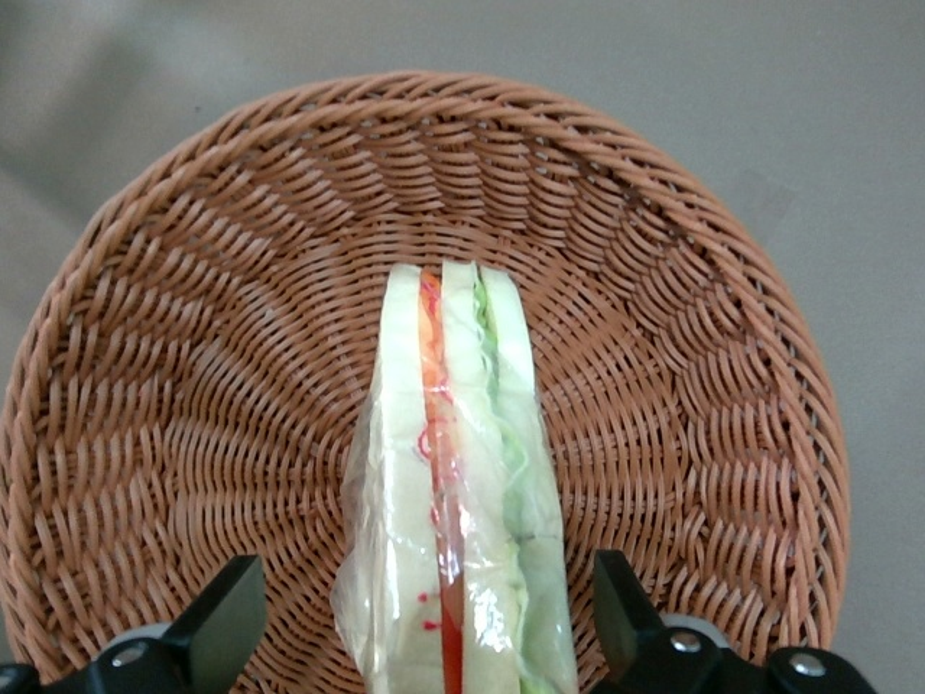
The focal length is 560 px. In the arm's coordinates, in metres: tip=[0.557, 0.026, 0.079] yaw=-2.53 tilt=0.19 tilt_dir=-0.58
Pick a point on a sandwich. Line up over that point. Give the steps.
Sandwich: pixel (455, 506)
Spot straight below the gripper: (425, 534)
Gap right in the picture ≈ 0.011 m
Gap up in the picture ≈ 0.013 m
Picture right, in the arm's axes = (cos(yaw), sin(yaw)) = (cos(-2.53), sin(-2.53)) = (-0.819, -0.574)
Picture up, in the arm's axes = (-sin(yaw), cos(yaw)) = (0.574, -0.819)
Move = gap right · picture right + gap up · picture up = 0.011 · (-0.819, -0.574) + 0.013 · (0.574, -0.819) = (-0.002, -0.017) m
New position = tip + move = (0.557, 0.026) + (-0.002, -0.017) = (0.555, 0.009) m
Length of the move = √((-0.002)² + (-0.017)²) = 0.017 m
Lined up already (within 0.02 m)? 0.017 < 0.02, so yes
